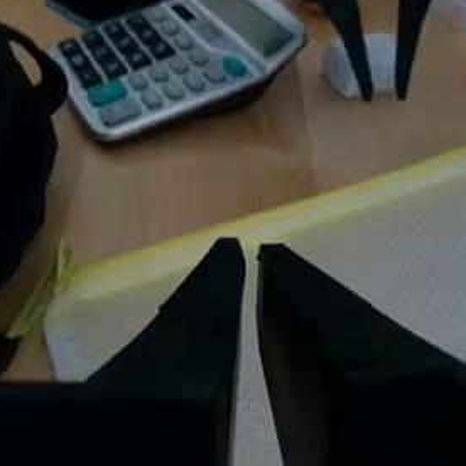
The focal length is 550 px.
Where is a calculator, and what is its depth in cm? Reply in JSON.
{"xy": [173, 59], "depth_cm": 34.7}
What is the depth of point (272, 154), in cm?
31.8
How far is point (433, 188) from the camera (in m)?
0.30
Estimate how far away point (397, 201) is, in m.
0.29
